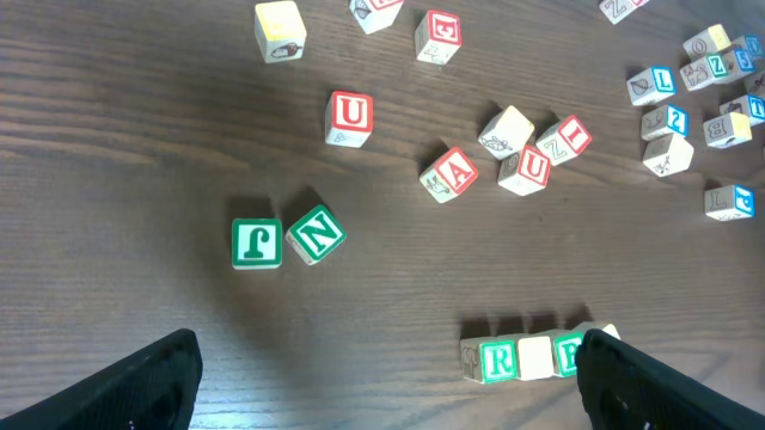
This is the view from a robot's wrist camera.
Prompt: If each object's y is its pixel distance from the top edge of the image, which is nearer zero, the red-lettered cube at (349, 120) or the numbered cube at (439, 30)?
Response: the numbered cube

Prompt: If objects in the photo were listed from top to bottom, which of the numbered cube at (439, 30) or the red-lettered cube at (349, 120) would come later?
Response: the red-lettered cube

